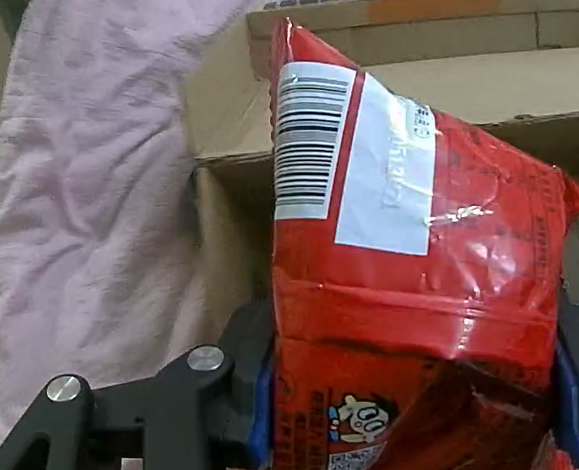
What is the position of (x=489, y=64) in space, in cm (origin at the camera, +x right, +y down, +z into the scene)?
(12.3, -10.6, 28.1)

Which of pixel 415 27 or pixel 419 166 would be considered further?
pixel 415 27

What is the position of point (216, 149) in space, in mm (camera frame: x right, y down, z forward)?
(-28, -31, 188)

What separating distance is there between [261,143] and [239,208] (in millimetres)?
40

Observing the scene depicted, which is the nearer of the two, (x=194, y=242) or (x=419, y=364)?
(x=419, y=364)

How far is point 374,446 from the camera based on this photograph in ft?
0.272

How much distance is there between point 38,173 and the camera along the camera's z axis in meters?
0.330

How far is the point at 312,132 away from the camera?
0.285 feet

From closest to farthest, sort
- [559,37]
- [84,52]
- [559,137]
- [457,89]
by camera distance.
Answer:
[559,137]
[457,89]
[559,37]
[84,52]

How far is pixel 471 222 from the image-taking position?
81 millimetres

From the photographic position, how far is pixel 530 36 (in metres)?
0.312

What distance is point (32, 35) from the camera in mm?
337

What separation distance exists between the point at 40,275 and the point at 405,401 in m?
0.313

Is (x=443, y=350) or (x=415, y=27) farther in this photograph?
(x=415, y=27)

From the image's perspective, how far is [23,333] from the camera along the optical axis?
11.90 inches

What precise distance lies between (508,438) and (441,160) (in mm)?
54

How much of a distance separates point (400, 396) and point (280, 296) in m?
0.025

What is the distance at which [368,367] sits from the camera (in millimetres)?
77

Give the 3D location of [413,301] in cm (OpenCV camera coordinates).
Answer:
(1.9, 1.1, 7.7)

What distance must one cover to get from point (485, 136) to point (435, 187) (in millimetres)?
18

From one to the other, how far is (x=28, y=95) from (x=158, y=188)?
128 millimetres

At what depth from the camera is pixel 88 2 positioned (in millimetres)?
349

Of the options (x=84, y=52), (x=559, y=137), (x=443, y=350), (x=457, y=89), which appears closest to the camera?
(x=443, y=350)
